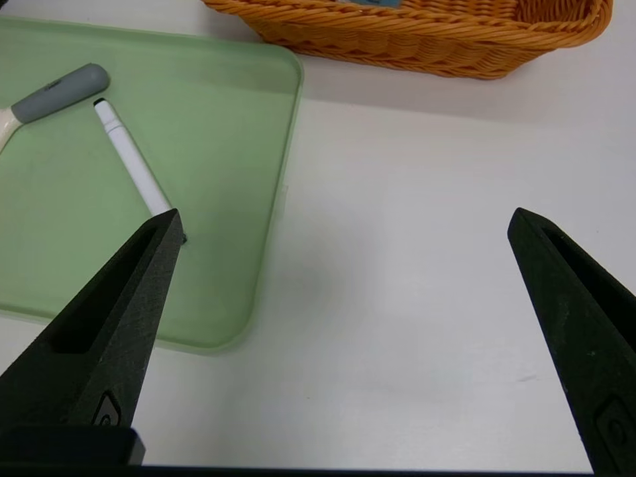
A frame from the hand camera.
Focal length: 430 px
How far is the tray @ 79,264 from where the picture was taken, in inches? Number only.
13
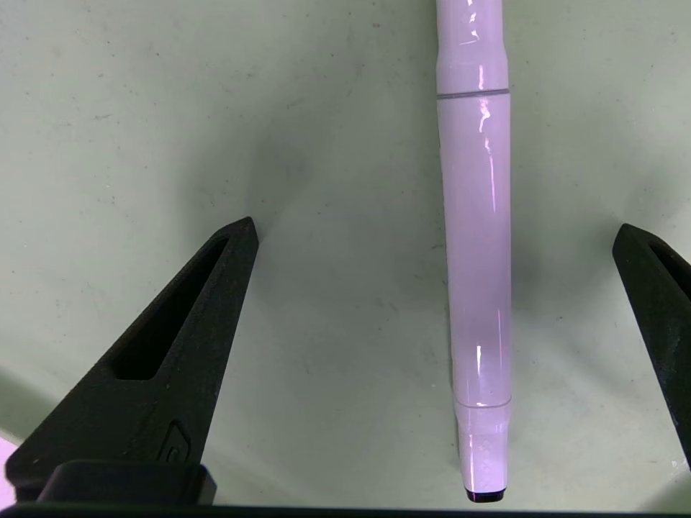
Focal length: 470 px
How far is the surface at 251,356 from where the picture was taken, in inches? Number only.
5
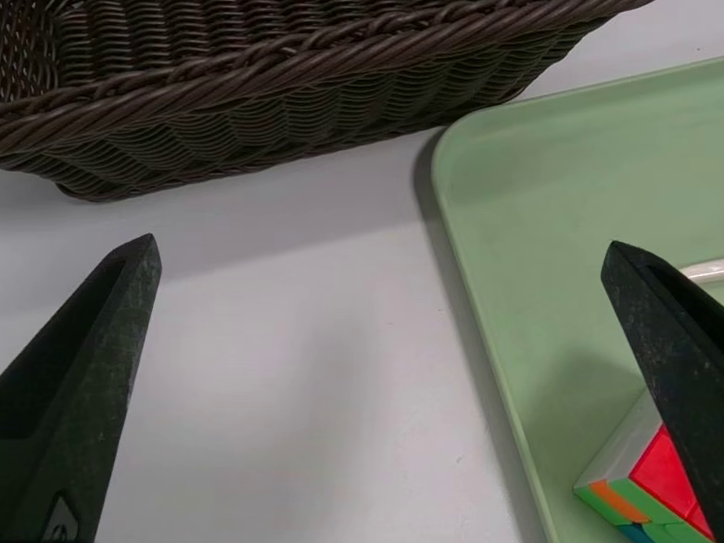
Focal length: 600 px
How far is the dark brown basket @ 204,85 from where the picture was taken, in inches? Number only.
7
